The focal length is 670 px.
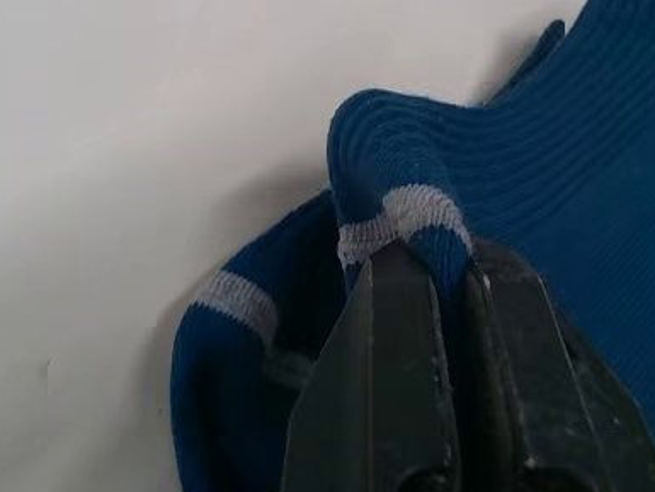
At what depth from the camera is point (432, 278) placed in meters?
0.076

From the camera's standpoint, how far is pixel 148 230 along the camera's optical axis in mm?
147

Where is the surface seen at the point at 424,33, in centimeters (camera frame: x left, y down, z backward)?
(-3.2, -7.0, -21.5)

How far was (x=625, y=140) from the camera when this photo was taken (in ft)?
0.491

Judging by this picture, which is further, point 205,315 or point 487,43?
point 487,43

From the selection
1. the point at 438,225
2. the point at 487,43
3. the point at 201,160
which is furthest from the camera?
the point at 487,43

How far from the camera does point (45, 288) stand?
0.439 feet

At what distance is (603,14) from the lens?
0.168 m

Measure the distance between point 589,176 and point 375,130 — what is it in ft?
0.209

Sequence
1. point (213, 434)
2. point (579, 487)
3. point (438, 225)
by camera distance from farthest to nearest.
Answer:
point (213, 434), point (438, 225), point (579, 487)

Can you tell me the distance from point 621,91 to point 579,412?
0.389 feet

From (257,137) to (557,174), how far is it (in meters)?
0.074

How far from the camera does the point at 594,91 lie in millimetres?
154

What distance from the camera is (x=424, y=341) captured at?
67 mm

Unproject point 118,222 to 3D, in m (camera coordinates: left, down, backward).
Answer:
(0.044, -0.005, -0.146)

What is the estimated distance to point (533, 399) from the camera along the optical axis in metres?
0.061

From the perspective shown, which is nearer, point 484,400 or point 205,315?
point 484,400

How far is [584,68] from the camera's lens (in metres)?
0.158

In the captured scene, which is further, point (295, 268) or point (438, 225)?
point (295, 268)

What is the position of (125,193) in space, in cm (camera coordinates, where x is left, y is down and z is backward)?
(4.4, -1.2, -15.0)

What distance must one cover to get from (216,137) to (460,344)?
108 millimetres

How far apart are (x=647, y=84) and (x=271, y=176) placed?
0.095 m

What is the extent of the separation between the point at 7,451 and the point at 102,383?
0.060ft
